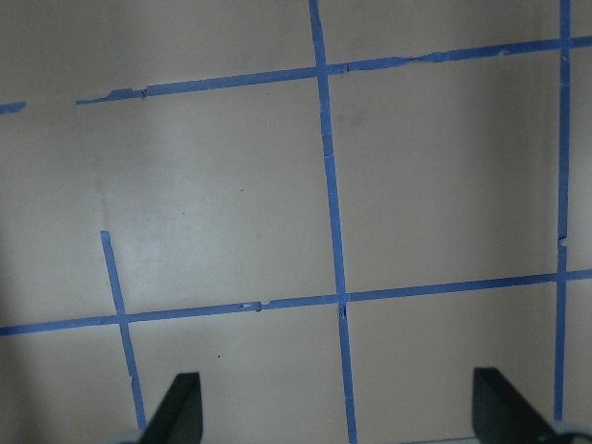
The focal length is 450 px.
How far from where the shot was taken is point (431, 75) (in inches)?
17.26

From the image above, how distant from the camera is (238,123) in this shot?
1.487 feet

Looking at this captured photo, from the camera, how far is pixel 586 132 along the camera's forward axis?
446mm

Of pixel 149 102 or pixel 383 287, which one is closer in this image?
pixel 149 102

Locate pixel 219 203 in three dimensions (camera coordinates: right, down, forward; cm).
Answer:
(-8.0, -2.0, 47.2)

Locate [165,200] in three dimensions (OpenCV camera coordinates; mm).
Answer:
(-137, -23, 473)

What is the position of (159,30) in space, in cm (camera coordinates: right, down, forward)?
(-13.3, -18.7, 43.5)

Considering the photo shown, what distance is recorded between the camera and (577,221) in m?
0.467

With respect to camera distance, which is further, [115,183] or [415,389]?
[415,389]

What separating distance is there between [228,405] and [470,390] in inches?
11.06

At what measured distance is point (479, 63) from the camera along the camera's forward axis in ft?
1.427

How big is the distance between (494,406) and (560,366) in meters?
0.462

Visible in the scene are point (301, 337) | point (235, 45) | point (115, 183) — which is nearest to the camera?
point (235, 45)

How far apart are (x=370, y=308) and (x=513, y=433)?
38.1cm

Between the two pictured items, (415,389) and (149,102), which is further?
(415,389)

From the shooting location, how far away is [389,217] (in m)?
0.471

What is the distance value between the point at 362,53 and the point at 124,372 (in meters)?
0.437

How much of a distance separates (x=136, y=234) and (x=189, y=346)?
5.53 inches

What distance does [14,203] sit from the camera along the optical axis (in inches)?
18.77

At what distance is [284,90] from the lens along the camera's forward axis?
445mm

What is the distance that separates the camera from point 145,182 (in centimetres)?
46.9

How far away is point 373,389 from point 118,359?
0.295 metres

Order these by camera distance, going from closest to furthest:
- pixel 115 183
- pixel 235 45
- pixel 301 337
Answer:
pixel 235 45 < pixel 115 183 < pixel 301 337
